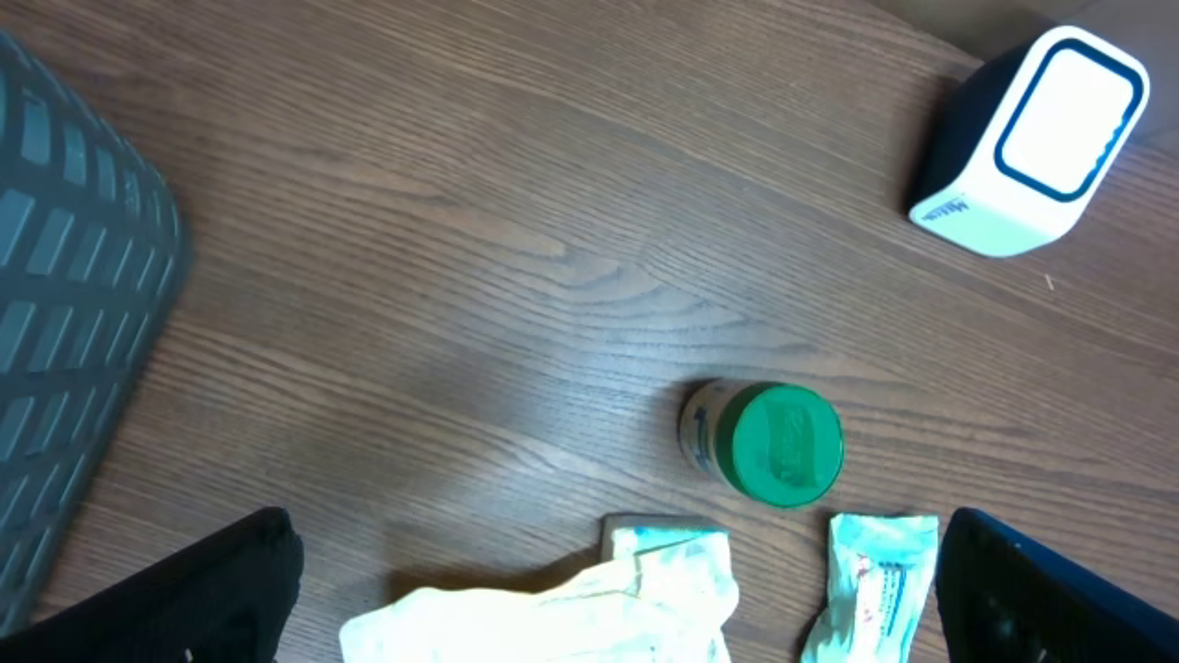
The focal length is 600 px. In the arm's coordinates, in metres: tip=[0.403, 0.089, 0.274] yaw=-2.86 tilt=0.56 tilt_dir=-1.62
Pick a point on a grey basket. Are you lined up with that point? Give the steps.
Grey basket: at (96, 256)
Going straight down, the gripper lands at: (496, 418)
Error right in the image ~ -0.162 m
Error up in the image ~ 0.071 m
Image right, in the arm's axes = (cos(yaw), sin(yaw)) = (cos(-2.86), sin(-2.86)) = (-0.961, -0.278)
Image up, in the arm's axes = (-sin(yaw), cos(yaw)) = (0.278, -0.961)
Move = error right * image right + error up * image up = -0.162 * (-0.961, -0.278) + 0.071 * (0.278, -0.961) = (0.175, -0.023) m
Target = tip + move = (0.403, 0.089) + (0.175, -0.023) = (0.578, 0.066) m
Length of the move = sqrt(0.175**2 + (-0.023)**2) = 0.177 m
Lined up (within 0.02 m)? 0.177 >= 0.02, so no
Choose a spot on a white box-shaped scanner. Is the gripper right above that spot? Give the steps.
White box-shaped scanner: at (1041, 113)
Going straight down, the gripper lands at: (496, 418)
Error right in the image ~ 0.322 m
Error up in the image ~ 0.192 m
Image right, in the arm's axes = (cos(yaw), sin(yaw)) = (cos(-2.86), sin(-2.86)) = (-0.961, -0.278)
Image up, in the arm's axes = (-sin(yaw), cos(yaw)) = (0.278, -0.961)
Move = error right * image right + error up * image up = 0.322 * (-0.961, -0.278) + 0.192 * (0.278, -0.961) = (-0.256, -0.274) m
Target = tip + move = (0.403, 0.089) + (-0.256, -0.274) = (0.147, -0.185) m
Length of the move = sqrt((-0.256)**2 + (-0.274)**2) = 0.375 m
Lined up (within 0.02 m)? 0.375 >= 0.02, so no
